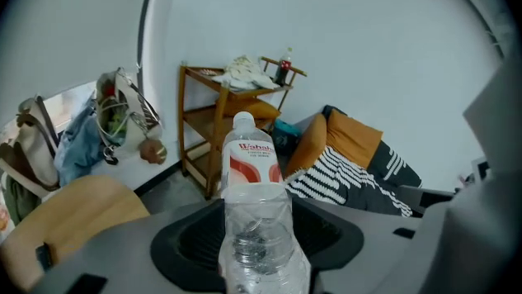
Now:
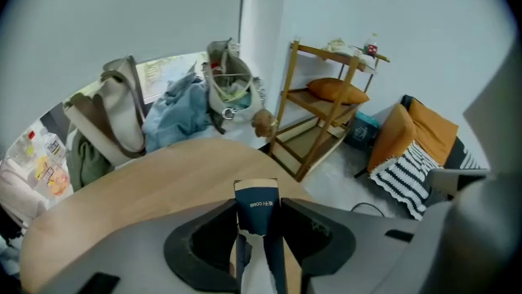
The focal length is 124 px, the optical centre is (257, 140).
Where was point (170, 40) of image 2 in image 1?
[72, 72]
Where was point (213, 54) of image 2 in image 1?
[107, 84]
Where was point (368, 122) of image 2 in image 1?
[287, 131]
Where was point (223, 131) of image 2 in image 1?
[115, 161]
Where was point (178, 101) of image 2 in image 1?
[75, 139]
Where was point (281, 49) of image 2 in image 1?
[173, 72]
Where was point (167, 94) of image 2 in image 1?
[67, 132]
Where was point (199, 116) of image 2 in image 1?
[93, 150]
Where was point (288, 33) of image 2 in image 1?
[176, 56]
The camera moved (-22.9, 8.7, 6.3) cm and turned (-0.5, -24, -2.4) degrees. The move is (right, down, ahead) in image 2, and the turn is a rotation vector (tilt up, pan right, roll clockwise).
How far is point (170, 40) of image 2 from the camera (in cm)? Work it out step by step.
In image 1: (72, 72)
Lens distortion: too large to triangulate
Depth by eye ≈ 31.2 cm
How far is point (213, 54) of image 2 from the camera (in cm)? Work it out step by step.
In image 1: (107, 84)
Lens distortion: too large to triangulate
Depth by eye ≈ 39.4 cm
